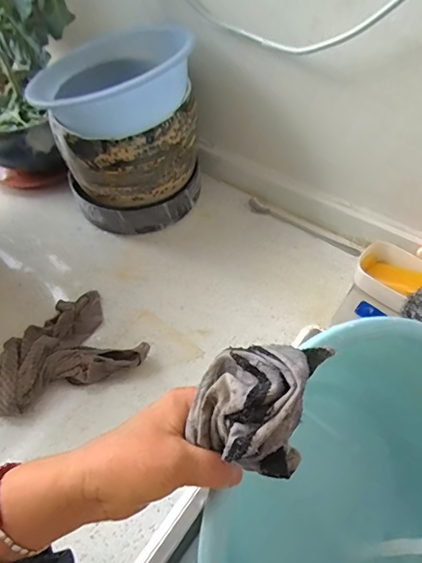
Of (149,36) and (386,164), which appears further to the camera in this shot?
(149,36)

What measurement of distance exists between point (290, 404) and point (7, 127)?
2.231ft

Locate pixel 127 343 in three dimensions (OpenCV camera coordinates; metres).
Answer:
(-0.114, 0.085, 0.586)

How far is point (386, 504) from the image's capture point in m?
0.451

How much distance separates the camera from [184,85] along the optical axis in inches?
23.62

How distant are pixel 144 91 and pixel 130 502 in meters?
0.489

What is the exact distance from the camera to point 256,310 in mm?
606

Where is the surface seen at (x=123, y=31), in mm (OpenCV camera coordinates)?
(-134, -383, 659)

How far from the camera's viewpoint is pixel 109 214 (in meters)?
0.664

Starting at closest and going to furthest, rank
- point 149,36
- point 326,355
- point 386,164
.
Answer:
point 326,355
point 386,164
point 149,36

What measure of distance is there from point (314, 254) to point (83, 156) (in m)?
0.368

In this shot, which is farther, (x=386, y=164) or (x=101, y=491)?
(x=386, y=164)

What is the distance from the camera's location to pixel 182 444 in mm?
269

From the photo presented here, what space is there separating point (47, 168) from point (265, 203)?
39.2 centimetres

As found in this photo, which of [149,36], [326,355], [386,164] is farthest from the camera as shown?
[149,36]

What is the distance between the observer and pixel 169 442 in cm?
26.8

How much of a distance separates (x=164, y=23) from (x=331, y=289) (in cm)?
46.6

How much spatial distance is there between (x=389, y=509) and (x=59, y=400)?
39.5cm

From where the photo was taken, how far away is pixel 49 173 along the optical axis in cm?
77.9

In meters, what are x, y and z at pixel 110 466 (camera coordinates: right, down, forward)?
(-0.061, 0.113, 0.262)

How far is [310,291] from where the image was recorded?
0.622m

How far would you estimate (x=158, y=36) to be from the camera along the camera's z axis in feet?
2.116

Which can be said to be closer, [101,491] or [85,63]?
[101,491]
